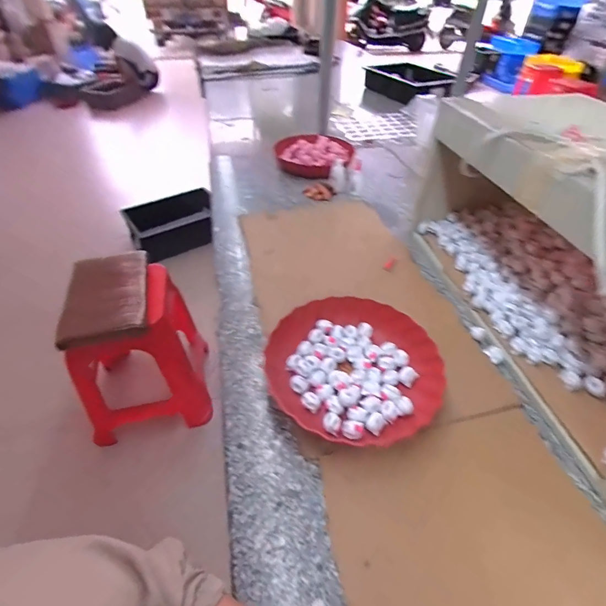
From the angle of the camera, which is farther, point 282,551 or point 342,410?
point 342,410

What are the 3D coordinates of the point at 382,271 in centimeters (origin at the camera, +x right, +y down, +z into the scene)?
(16.9, -6.6, 75.2)

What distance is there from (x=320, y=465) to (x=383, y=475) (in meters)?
0.084

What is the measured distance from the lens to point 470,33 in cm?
110.9

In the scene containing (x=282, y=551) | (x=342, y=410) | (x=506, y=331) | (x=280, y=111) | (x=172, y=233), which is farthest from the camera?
(x=280, y=111)

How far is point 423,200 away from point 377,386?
453mm

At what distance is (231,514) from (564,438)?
438mm

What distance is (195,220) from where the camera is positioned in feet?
7.584

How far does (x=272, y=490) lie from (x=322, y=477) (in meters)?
0.062

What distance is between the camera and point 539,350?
0.539 metres

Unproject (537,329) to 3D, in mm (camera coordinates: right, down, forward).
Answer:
(365, 42, 554)

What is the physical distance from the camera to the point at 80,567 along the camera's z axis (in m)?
0.260

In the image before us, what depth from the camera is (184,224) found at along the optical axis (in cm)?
227.2

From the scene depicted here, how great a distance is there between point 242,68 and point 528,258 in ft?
6.949

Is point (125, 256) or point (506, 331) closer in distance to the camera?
point (506, 331)

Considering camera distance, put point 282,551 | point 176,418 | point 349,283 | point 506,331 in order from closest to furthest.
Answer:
point 282,551 < point 506,331 < point 349,283 < point 176,418

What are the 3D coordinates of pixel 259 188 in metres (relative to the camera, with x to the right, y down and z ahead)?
(-0.121, -0.315, 0.980)

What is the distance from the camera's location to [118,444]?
4.258 ft

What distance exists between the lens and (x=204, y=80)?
199.3 cm

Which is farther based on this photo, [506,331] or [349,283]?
[349,283]

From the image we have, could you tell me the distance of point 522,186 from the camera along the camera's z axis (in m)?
0.495

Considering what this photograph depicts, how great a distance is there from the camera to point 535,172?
46.5 cm

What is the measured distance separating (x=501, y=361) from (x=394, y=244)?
0.333 metres
